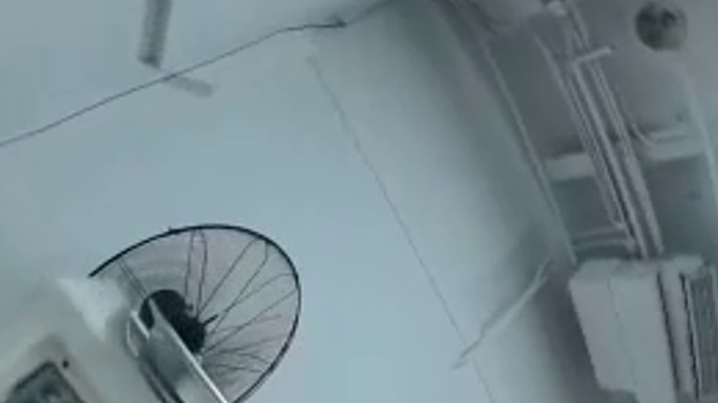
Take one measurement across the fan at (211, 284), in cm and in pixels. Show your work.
True span ≈ 49.6 cm
Edges: (158, 235), (284, 351)
Apparent span = √((284 - 158)² + (351 - 235)²) = 171 px
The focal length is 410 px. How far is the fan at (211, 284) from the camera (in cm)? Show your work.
Depth = focal length · true span / apparent span = 410 · 49.6 / 171 = 118.9 cm
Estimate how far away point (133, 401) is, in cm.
17.3
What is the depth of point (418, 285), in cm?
197.6
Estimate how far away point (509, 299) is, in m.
2.253
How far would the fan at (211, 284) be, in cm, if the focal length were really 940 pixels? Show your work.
Depth = focal length · true span / apparent span = 940 · 49.6 / 171 = 272.7 cm
